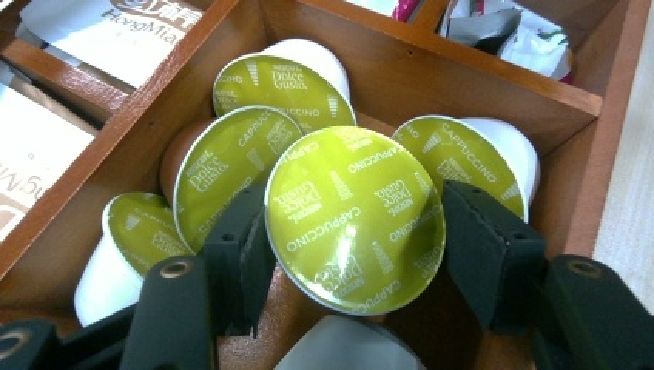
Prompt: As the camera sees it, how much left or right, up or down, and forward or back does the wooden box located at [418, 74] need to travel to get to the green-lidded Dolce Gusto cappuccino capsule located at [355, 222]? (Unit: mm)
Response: left 25 mm; down 48 mm; back 34 mm

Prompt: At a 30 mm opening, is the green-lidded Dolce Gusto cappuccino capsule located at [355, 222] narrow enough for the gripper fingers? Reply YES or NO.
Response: NO

